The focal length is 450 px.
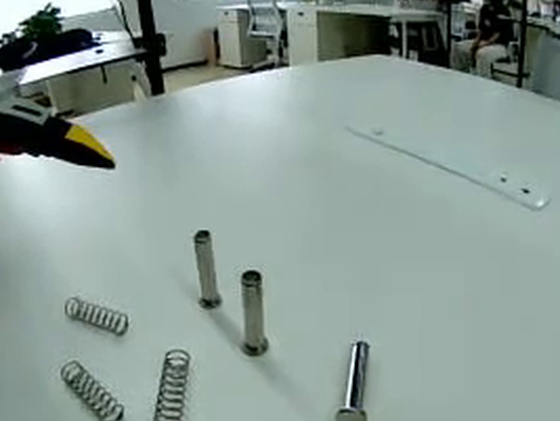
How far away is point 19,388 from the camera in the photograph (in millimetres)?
235

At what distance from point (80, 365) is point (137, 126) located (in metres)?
0.524

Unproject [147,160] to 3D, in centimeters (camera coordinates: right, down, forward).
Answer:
(-17.3, -6.8, 56.5)

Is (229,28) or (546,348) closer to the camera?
(546,348)

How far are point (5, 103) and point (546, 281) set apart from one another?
472 mm

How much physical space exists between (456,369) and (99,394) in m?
0.221

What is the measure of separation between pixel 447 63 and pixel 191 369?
416.9cm

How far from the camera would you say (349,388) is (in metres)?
0.232

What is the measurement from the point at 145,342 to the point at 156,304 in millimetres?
40

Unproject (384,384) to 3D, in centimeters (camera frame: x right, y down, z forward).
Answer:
(6.5, 10.2, 24.7)

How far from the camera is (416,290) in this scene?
1.063 feet

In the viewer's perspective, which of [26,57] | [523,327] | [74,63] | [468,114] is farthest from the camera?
[26,57]

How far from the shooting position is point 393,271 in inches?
13.61

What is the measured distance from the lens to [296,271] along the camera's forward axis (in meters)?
0.347

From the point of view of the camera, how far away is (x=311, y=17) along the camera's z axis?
372.1cm

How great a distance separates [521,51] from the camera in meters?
2.587

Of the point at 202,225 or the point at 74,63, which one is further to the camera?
the point at 74,63

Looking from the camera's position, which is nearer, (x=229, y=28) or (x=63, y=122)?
(x=63, y=122)

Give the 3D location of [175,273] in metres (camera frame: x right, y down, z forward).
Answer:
(-0.084, 0.050, 0.347)

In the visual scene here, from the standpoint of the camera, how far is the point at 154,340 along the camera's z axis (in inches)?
11.03

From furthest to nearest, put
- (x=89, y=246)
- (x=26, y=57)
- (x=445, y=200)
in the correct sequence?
(x=26, y=57), (x=445, y=200), (x=89, y=246)

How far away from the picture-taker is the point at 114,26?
4.169 metres

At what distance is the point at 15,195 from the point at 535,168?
0.686 metres
